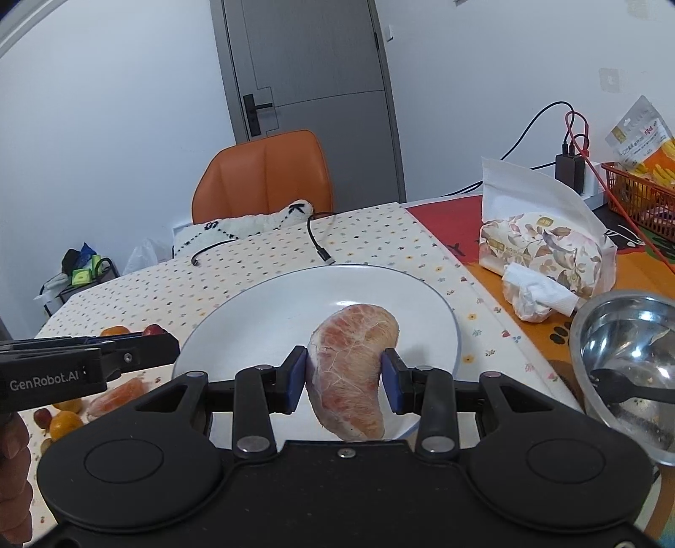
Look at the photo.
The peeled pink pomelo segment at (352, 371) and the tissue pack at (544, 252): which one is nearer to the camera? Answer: That would be the peeled pink pomelo segment.
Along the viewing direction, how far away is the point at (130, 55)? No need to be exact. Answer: About 109 centimetres from the camera.
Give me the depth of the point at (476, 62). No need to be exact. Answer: Roughly 79 centimetres from the viewpoint.
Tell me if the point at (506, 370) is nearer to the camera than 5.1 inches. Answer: no
